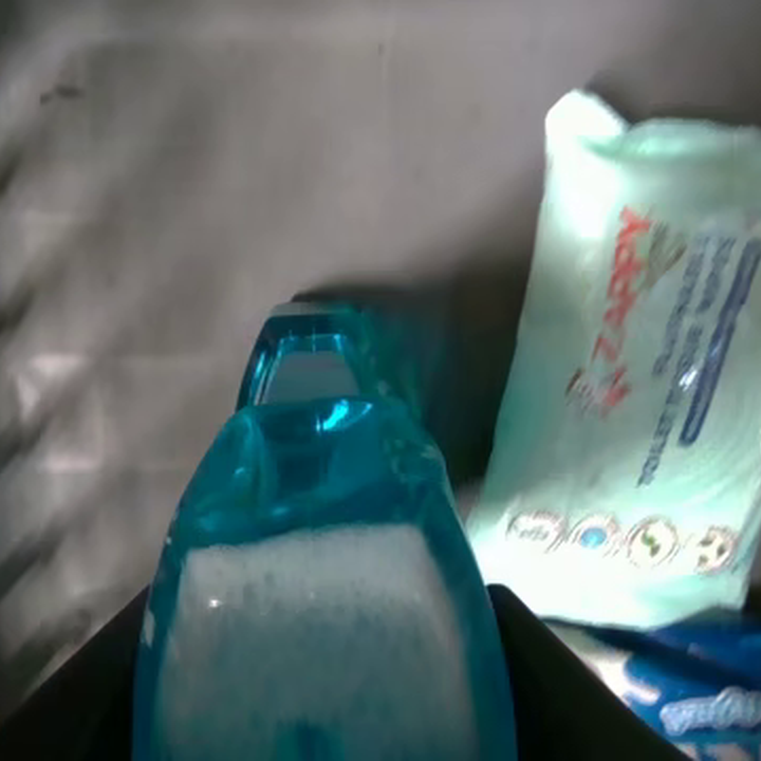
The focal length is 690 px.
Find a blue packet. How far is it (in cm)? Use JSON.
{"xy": [755, 690], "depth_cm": 17.4}
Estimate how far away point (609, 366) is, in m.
0.157
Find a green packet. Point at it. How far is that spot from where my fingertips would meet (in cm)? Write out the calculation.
Where the fingertips would meet: at (307, 624), depth ≈ 9.5 cm
Green packet: at (702, 214), depth ≈ 14.8 cm
Forward = object depth - fingertip depth = 14.8 - 9.5 = 5.3 cm
Right of the fingertips ≈ 8.5 cm
Down from the fingertips ≈ -7.0 cm
Total distance = √(forward² + right² + down²) = √(5.3² + 8.5² + (-7.0)²) = 12.2 cm
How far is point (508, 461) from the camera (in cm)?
17.0
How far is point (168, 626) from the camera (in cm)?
7.4
